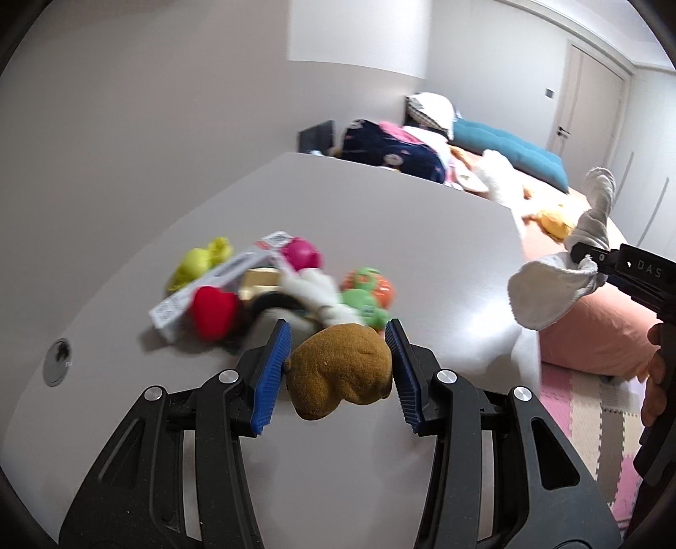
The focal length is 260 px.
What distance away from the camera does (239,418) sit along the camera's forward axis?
0.062 meters

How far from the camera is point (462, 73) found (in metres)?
1.996

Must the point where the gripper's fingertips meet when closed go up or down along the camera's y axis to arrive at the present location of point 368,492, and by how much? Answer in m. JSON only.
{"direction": "down", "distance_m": 0.116}

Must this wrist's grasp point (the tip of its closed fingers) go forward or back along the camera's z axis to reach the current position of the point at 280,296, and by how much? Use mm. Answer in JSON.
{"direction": "forward", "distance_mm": 58}

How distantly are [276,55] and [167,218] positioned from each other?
36.6 cm

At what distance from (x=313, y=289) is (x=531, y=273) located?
16.5cm

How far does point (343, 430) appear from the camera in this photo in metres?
0.162

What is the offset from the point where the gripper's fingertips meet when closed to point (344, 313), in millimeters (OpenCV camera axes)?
(3, -5, 40)

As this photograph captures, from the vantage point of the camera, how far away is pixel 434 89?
224.1 cm

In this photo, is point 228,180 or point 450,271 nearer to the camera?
point 450,271

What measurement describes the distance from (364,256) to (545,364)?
126.4 cm

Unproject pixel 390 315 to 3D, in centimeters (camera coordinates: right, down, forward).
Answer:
(4.7, 4.4, 24.0)

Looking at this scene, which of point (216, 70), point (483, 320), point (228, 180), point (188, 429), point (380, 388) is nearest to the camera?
point (188, 429)

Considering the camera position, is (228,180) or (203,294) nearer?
(203,294)

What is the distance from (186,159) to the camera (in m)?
0.314

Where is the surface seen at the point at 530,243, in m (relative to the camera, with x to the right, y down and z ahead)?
(0.769, -0.103, 0.848)

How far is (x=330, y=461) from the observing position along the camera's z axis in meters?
0.144

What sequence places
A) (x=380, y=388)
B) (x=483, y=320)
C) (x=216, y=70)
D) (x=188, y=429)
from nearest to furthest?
(x=188, y=429) < (x=380, y=388) < (x=483, y=320) < (x=216, y=70)

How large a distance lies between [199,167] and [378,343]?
0.389 meters

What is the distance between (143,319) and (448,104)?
7.417 ft

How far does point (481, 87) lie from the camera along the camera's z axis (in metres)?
2.014

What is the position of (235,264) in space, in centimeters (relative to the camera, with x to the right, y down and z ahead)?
(-10.1, -0.5, 23.9)

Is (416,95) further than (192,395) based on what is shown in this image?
Yes

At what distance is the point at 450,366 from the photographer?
203mm

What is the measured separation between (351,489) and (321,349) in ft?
0.408

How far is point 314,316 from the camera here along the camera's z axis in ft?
0.600

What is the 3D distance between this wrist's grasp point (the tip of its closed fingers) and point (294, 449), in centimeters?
9.9
